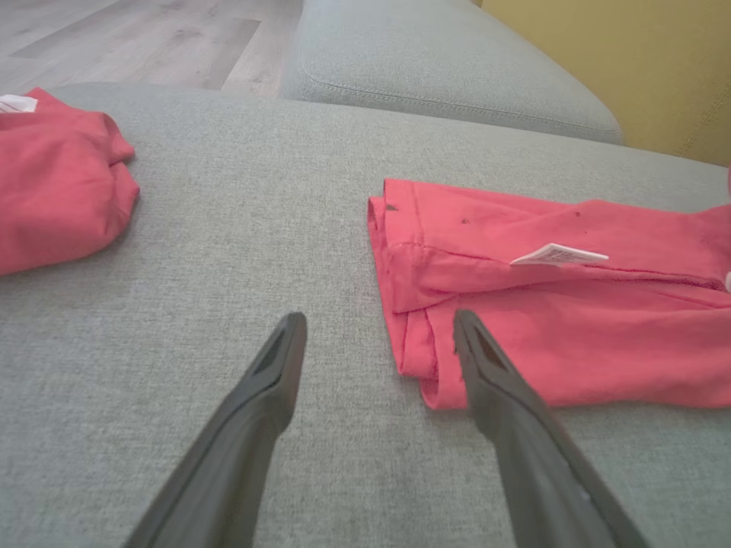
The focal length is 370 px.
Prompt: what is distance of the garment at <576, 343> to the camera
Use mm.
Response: 155 mm

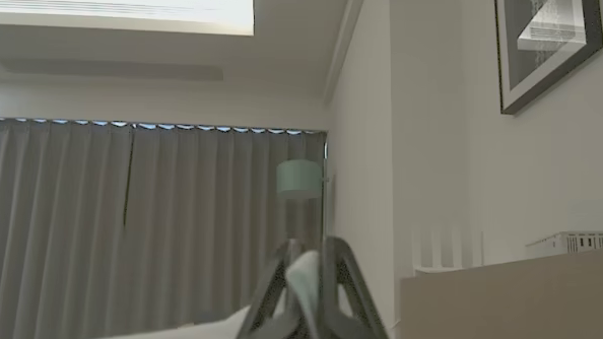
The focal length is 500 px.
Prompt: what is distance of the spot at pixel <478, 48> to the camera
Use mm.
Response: 1744 mm

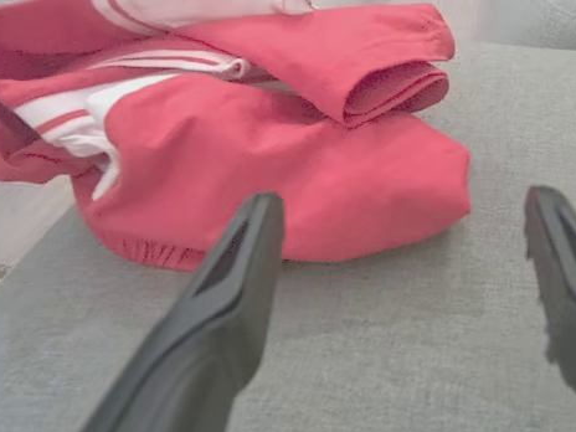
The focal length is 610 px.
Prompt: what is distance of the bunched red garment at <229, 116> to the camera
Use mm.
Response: 235 mm

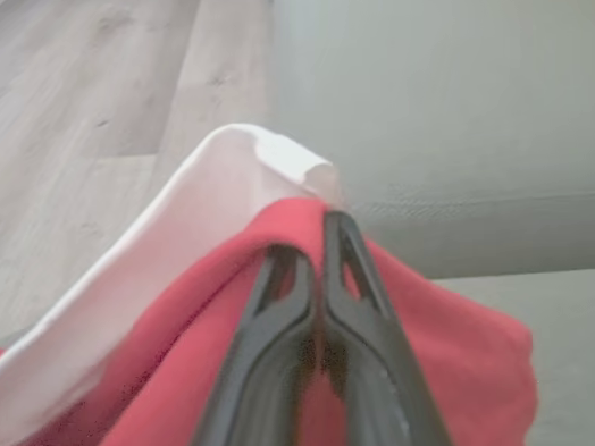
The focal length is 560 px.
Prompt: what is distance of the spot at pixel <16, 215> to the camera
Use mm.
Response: 1013 mm

